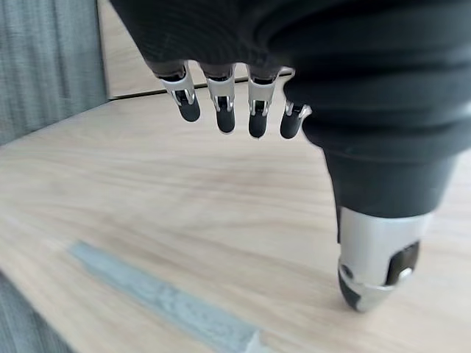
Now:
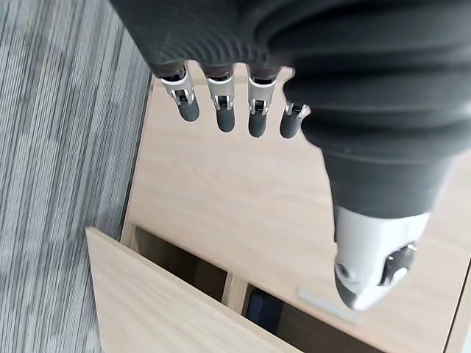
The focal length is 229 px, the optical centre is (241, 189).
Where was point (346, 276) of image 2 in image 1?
on the gripper
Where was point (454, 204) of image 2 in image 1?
hidden
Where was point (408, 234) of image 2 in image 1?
on the gripper
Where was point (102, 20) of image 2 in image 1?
[35, 49]
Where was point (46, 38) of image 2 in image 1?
out of view
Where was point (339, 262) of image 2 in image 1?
on the gripper
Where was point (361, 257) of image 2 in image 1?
on the gripper
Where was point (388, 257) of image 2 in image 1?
on the gripper
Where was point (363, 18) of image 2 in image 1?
on the gripper
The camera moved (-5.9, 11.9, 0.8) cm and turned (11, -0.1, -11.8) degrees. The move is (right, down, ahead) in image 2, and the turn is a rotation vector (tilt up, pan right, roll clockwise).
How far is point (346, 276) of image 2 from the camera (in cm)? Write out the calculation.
Match in image 1: it moves with the camera, so can't triangulate
Estimated depth ≈ 8.3 cm
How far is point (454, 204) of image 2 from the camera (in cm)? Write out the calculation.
Match in image 1: hidden, so can't triangulate
Estimated depth ≈ 32.1 cm
